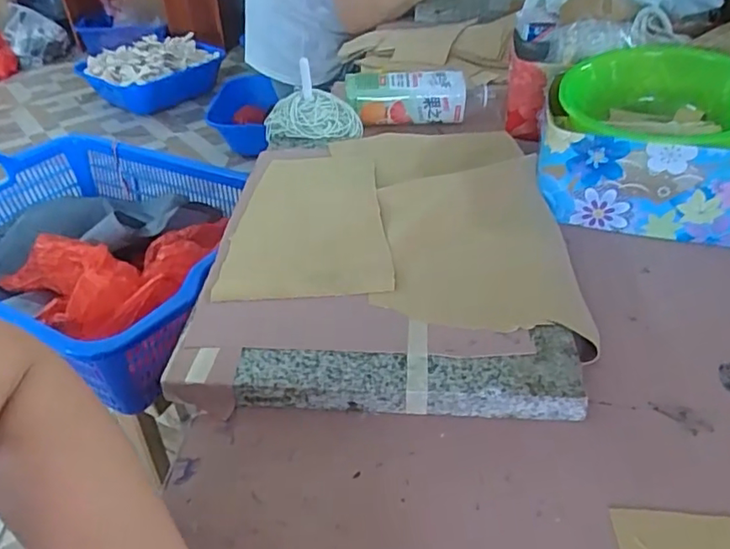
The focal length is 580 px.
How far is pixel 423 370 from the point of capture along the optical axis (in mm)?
417

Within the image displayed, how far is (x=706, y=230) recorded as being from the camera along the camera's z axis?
0.550 metres

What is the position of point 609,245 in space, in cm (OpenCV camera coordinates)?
(23.9, -2.8, 56.9)

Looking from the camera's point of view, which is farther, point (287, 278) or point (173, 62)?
point (173, 62)

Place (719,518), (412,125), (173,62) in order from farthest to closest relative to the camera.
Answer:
(173,62) → (412,125) → (719,518)

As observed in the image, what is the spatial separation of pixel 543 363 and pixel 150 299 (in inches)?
17.51

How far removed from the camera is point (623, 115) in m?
0.635

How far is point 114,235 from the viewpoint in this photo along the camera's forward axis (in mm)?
820

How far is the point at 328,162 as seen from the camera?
64.9 cm

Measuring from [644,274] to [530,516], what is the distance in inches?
11.06

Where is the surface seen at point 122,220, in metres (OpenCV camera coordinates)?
(-0.366, -0.082, 0.877)

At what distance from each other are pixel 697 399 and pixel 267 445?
12.14 inches

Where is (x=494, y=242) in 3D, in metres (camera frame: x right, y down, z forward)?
(0.119, -0.029, 0.536)

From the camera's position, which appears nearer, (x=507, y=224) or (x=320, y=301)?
(x=320, y=301)

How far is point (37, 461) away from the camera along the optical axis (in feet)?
0.967

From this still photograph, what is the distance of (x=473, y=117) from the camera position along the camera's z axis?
803mm

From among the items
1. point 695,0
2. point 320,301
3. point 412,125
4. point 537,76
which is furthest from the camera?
point 695,0

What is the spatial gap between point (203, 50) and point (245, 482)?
265.2 centimetres

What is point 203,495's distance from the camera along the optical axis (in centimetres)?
37.0

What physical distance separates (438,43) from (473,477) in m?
0.846

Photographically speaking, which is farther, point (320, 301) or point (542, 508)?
point (320, 301)

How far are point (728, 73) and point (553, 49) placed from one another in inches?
7.79

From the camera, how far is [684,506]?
0.354 metres
